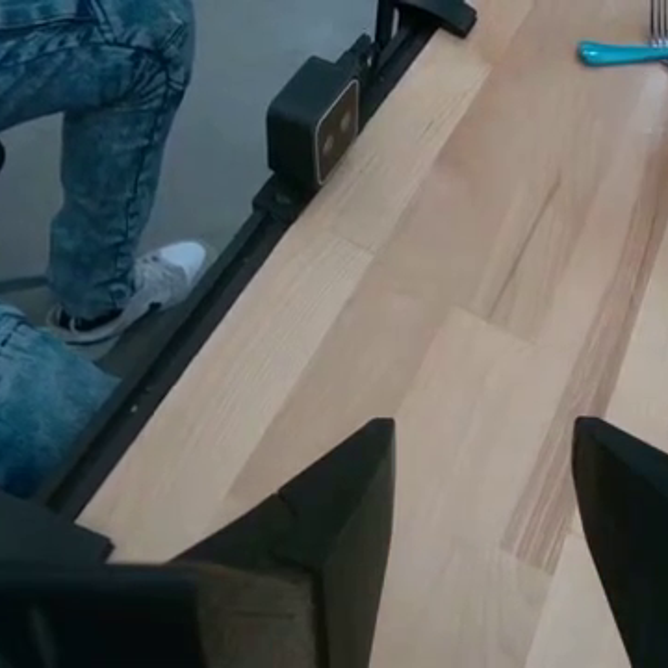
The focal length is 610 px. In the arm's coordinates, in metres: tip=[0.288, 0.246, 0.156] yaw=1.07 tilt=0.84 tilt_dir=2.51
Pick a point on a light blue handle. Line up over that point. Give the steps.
Light blue handle: at (600, 54)
Going straight down, the gripper lands at: (393, 556)
Gap right in the picture ≈ 0.132 m
Gap up in the picture ≈ 0.333 m
Picture right, in the arm's axes = (cos(yaw), sin(yaw)) = (cos(1.07), sin(1.07)) = (0.480, 0.877)
Picture up, in the arm's axes = (-sin(yaw), cos(yaw)) = (-0.877, 0.480)
Move = gap right × picture right + gap up × picture up = 0.132 × (0.480, 0.877) + 0.333 × (-0.877, 0.480) = (-0.229, 0.276) m
New position = tip + move = (0.288, 0.246) + (-0.229, 0.276) = (0.059, 0.522) m
Length of the move = √((-0.229)² + 0.276²) = 0.359 m
Lined up before moving (within 0.02 m)? 0.359 ≥ 0.02, so no
